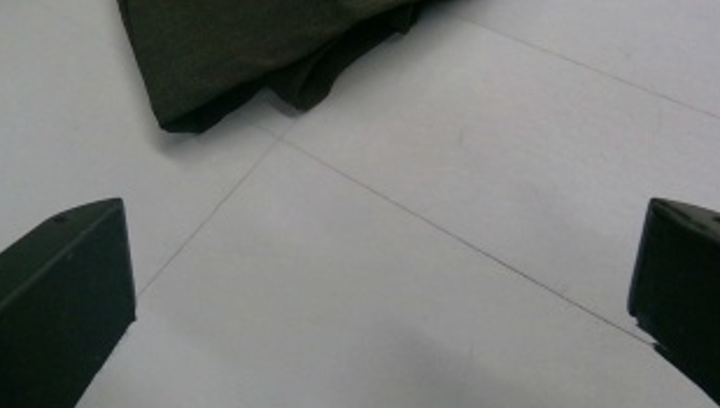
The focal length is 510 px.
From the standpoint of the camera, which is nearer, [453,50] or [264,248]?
[264,248]

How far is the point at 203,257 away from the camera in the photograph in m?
0.165

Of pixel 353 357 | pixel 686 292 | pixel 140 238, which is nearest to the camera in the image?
pixel 686 292

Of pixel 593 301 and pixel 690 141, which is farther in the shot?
pixel 690 141

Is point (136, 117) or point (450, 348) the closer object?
point (450, 348)

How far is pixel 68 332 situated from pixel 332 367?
0.091 meters

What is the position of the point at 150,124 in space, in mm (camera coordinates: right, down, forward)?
(-82, -31, 193)

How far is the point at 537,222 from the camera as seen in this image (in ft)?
0.554

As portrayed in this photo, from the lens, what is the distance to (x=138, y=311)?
157mm

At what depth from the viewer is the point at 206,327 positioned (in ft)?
0.506

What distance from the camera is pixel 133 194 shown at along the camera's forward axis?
178 millimetres

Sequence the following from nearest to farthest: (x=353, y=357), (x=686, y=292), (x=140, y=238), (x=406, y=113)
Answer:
(x=686, y=292), (x=353, y=357), (x=140, y=238), (x=406, y=113)

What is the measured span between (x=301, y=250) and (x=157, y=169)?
65mm

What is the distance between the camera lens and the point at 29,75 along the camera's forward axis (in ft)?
0.683

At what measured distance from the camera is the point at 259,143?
7.37 inches

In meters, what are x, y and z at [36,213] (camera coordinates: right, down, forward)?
(-0.116, 0.003, 0.175)

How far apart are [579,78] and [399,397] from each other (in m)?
0.138

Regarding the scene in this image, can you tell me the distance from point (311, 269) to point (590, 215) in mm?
93

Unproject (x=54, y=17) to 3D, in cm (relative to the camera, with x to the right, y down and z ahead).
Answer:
(-14.3, -8.8, 22.6)

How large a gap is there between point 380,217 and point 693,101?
4.94 inches

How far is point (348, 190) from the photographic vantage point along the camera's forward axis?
0.579 feet

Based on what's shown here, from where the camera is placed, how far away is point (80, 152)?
188 millimetres

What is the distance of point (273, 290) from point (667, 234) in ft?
0.358
